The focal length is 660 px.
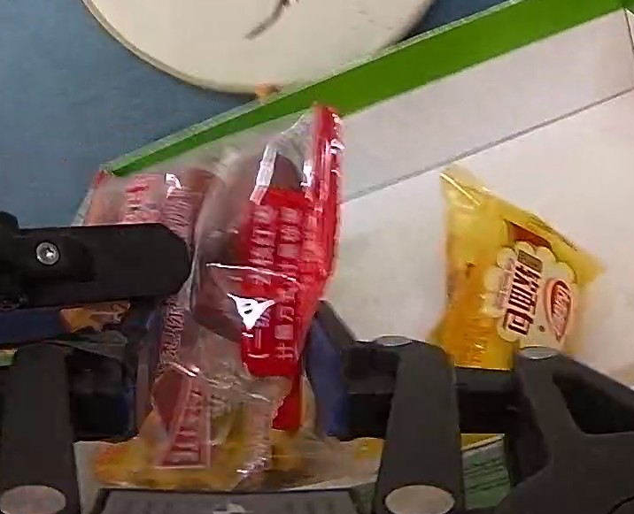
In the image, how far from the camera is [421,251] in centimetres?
28.4

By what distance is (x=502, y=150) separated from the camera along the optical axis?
1.010 feet

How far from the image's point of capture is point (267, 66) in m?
0.306

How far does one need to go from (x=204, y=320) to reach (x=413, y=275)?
15.3 cm

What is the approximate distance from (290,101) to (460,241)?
130mm

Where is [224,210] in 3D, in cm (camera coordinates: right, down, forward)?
(-2.0, -1.0, 14.0)

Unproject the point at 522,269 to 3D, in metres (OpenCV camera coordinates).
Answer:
(0.059, 0.005, 0.183)

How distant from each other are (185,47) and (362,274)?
14.0cm

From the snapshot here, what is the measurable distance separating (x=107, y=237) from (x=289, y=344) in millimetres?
42

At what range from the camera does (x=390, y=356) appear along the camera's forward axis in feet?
0.323

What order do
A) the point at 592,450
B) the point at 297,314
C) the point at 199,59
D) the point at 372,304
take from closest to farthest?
the point at 592,450 → the point at 297,314 → the point at 372,304 → the point at 199,59

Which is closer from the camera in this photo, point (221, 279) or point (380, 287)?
point (221, 279)

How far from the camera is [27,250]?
10.7 centimetres

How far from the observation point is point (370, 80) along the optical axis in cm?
29.2

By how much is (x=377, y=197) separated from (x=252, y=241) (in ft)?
0.636

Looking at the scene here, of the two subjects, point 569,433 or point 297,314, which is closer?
point 569,433

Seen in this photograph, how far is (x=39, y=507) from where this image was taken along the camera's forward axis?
0.057m

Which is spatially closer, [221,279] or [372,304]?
[221,279]

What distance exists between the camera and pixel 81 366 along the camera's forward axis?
9.3cm

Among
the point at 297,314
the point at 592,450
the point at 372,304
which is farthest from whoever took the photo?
the point at 372,304

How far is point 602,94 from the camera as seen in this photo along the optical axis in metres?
0.292

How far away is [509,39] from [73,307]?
23.4cm

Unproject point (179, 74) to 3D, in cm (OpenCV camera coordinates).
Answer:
(-6.8, -9.0, 31.5)
